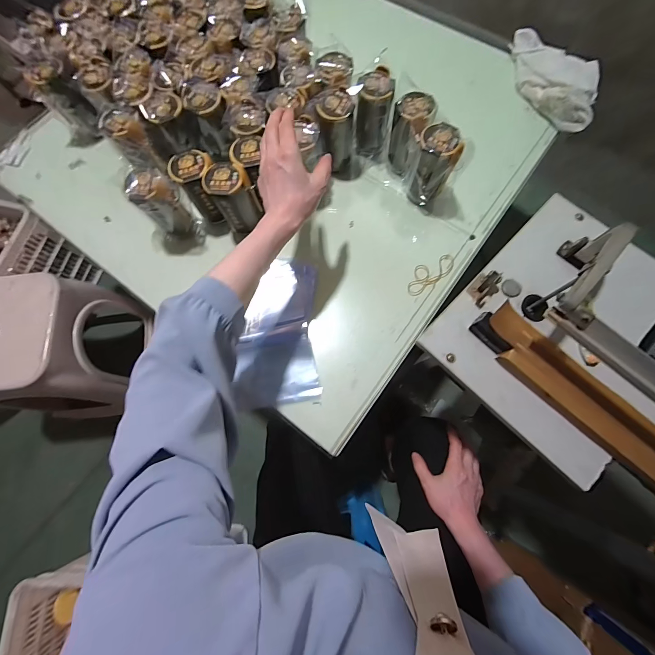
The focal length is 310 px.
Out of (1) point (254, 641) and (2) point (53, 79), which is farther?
(2) point (53, 79)

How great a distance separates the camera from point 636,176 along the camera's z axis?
1.043 metres

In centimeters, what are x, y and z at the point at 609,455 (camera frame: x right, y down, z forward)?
(32.2, 14.5, 36.0)

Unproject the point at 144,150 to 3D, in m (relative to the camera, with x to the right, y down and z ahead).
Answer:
(-0.343, -0.334, 0.579)

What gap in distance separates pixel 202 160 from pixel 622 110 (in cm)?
127.2

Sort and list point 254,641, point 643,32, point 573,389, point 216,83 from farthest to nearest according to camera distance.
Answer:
point 643,32 → point 216,83 → point 573,389 → point 254,641

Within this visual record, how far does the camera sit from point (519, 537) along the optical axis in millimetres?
951

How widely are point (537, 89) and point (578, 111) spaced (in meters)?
0.104

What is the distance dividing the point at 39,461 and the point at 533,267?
1.569m

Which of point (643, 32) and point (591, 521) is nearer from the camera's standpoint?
point (591, 521)

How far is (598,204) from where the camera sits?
1.157m

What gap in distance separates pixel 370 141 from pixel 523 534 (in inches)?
44.97

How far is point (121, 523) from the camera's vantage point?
214 mm

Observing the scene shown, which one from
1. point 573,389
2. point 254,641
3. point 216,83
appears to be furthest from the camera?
point 216,83

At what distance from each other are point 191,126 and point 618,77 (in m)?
1.227

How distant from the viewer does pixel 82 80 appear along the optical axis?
1.848 ft

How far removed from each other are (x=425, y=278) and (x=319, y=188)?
274 millimetres

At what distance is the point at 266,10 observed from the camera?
57.9cm

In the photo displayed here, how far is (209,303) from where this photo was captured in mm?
340

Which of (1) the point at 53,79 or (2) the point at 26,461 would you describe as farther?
(2) the point at 26,461

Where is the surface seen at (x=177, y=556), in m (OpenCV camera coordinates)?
(-0.088, 0.134, 0.188)

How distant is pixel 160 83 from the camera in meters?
0.556

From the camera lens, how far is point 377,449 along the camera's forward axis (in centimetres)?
104.1
